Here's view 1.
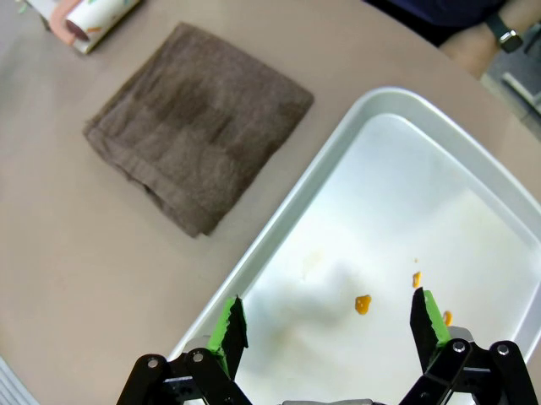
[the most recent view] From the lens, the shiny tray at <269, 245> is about 23.2 cm away.
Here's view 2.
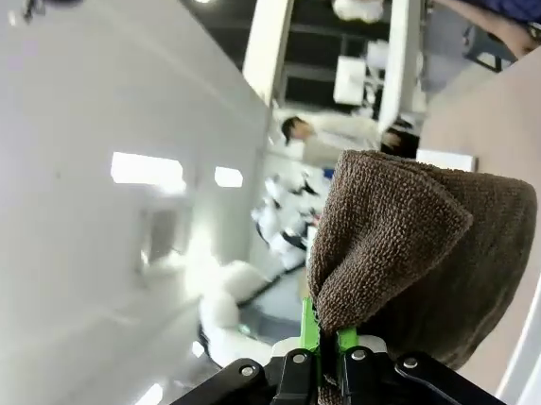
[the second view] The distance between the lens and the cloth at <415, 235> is 10.4 cm.
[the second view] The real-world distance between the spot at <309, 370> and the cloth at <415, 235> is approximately 5.4 cm.
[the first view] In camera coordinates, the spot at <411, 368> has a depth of 22.3 cm.
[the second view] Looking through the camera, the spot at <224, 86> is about 393.0 cm away.
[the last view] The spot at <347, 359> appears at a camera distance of 9.4 cm.
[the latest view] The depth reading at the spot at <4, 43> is 121.1 cm.
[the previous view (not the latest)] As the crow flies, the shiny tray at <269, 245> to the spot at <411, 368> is 16.7 cm.
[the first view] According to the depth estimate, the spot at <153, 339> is 23.3 cm from the camera.
